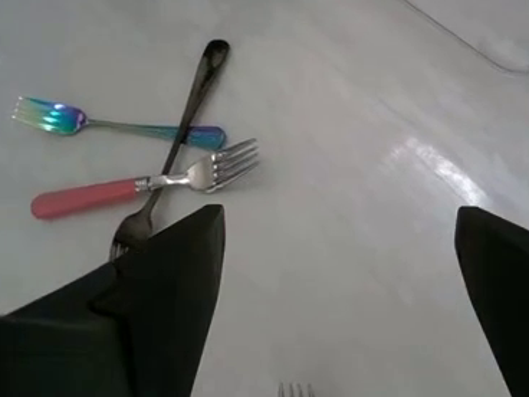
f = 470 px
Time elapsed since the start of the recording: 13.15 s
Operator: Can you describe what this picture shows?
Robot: Between the dark jaws of a gripper, a pale, shiny surface is seen with a few forks crossing each other on the left and the tips of another at the bottom edge.
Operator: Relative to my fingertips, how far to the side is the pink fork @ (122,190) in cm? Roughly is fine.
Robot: 14 centimeters left
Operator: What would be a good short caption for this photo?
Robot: Forks on a pale surface
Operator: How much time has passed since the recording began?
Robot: 13.15 seconds have passed since the recording began.
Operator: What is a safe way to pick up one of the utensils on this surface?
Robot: Grip it by the handle
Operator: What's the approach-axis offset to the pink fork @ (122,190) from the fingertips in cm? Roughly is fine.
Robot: 21 centimeters
